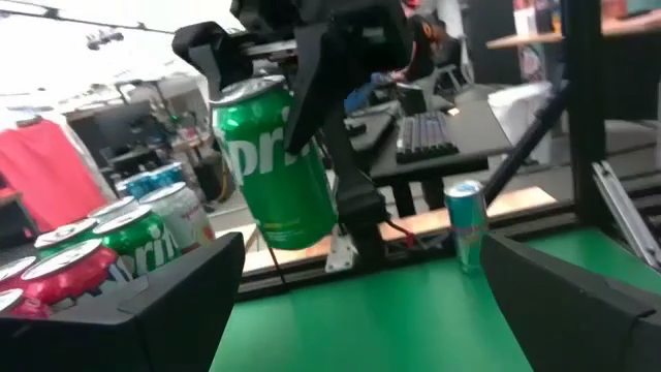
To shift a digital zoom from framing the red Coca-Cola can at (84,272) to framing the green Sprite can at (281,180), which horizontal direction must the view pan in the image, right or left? Right.
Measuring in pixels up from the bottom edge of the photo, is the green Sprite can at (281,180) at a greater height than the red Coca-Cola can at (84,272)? Yes.
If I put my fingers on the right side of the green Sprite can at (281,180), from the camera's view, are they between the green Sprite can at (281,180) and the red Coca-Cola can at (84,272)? No.
